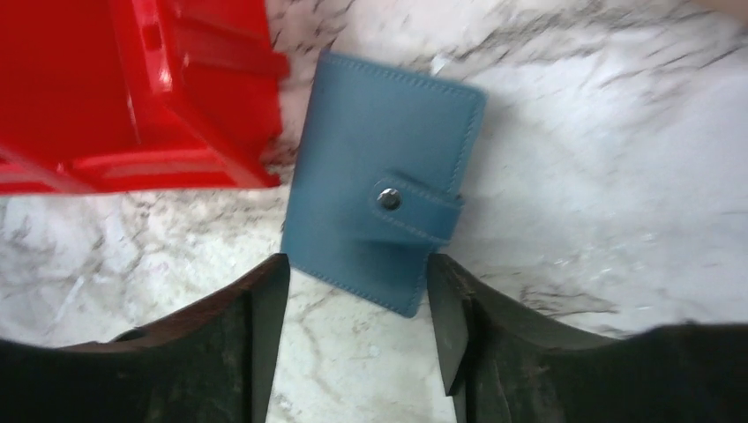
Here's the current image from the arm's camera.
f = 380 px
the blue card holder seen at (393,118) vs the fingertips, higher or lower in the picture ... higher
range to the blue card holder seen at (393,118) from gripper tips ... 6 cm
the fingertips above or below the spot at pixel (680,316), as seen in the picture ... above
